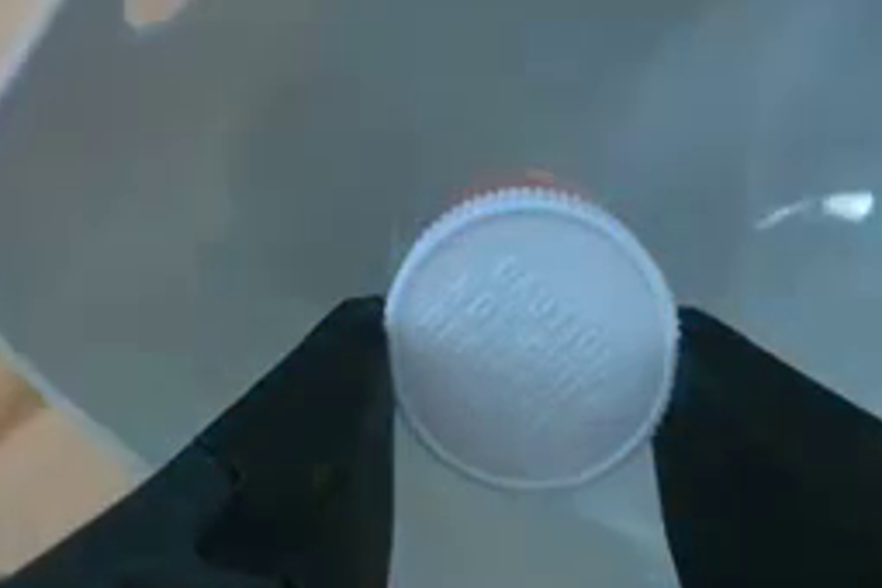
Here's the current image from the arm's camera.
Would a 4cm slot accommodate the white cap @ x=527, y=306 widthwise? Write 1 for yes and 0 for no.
1
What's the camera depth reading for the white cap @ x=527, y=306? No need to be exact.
10cm
